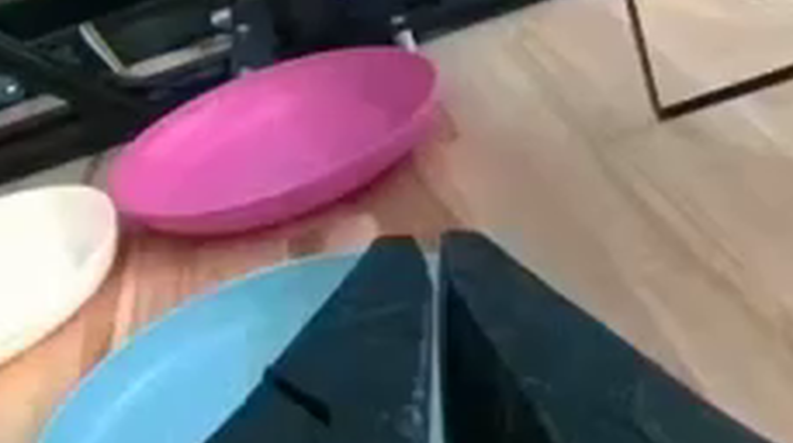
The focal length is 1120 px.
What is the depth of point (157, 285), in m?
0.56
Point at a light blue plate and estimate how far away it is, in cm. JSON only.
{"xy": [167, 385], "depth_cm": 45.5}
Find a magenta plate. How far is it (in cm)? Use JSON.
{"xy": [296, 133], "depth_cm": 66.7}
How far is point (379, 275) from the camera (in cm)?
9.2
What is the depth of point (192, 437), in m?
0.42
